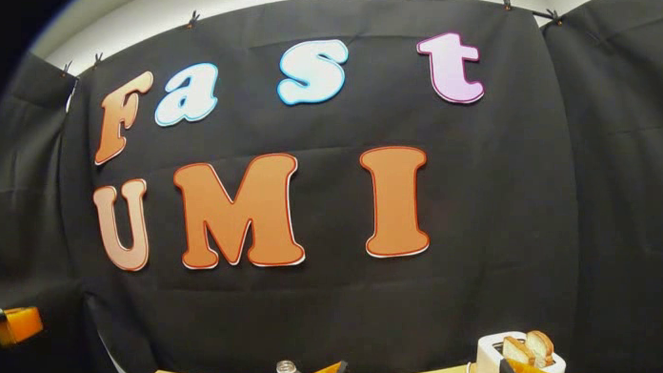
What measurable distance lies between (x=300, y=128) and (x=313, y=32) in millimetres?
349

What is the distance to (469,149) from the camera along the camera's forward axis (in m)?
0.739

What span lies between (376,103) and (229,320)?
756mm

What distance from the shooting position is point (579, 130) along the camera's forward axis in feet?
2.232

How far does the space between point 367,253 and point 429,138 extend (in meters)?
0.365

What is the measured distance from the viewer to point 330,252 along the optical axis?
0.727 metres

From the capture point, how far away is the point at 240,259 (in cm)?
74.0

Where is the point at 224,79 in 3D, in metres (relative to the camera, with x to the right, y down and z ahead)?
(-0.327, -0.350, 0.797)

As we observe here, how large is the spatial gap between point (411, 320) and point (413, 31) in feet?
3.050

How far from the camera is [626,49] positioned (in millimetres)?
459

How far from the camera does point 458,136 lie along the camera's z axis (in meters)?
0.745

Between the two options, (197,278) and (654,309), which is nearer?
(654,309)

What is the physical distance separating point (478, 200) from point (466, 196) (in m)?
0.038

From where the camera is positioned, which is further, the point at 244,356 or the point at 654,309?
the point at 244,356

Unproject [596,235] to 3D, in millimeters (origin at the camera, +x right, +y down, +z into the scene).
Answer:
(718, 129, 592)

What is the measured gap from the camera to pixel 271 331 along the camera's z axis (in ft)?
2.357

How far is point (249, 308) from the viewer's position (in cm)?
72.8

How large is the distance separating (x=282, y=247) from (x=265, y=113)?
388 millimetres

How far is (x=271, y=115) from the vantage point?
770 mm

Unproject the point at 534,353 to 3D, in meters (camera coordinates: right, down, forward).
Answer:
(0.331, 0.321, 0.357)
